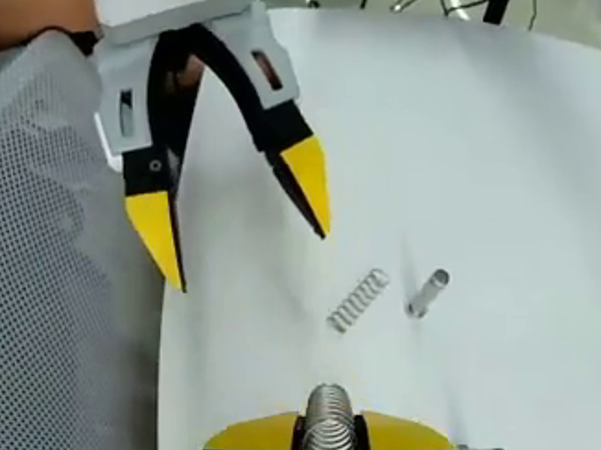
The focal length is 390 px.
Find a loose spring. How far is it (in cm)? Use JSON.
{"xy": [356, 299], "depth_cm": 27.7}
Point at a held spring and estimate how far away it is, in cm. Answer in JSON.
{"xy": [332, 428], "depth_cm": 10.8}
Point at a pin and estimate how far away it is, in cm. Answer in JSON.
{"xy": [426, 294], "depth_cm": 24.1}
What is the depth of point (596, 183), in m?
0.35
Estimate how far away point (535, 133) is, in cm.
37.6
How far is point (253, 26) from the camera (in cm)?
17.6
